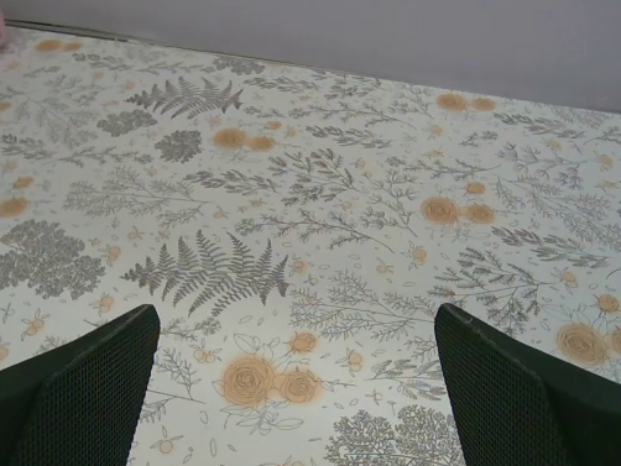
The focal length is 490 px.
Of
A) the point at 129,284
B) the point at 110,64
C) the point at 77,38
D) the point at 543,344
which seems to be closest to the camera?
the point at 543,344

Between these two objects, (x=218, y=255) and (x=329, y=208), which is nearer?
(x=218, y=255)

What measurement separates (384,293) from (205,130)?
0.311 meters

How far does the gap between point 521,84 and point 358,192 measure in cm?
31.5

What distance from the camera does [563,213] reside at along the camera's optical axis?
1.658 feet

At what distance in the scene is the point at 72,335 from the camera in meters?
0.408

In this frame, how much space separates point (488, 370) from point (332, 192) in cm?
42.7

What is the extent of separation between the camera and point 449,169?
1.810 feet

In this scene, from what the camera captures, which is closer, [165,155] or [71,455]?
[71,455]

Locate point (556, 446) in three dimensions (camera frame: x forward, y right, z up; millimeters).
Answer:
(78, 40, -35)

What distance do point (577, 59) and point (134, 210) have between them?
1.875ft

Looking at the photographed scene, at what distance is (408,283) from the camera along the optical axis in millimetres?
446

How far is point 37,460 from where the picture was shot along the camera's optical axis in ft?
0.259

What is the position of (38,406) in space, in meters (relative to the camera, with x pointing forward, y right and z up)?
(0.079, -0.046, -0.029)

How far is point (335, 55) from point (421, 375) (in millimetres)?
499

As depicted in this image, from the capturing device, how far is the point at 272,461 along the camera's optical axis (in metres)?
0.341

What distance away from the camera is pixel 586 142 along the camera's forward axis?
583 millimetres

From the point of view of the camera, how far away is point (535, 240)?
18.93 inches

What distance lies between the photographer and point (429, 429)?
35.7cm

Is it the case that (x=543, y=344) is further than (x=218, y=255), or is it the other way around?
(x=218, y=255)

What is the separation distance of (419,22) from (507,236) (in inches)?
12.90

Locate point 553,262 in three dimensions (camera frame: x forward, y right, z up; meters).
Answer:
(0.463, 0.231, -0.028)

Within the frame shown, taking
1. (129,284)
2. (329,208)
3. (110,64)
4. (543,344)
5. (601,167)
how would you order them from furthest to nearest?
(110,64)
(601,167)
(329,208)
(129,284)
(543,344)
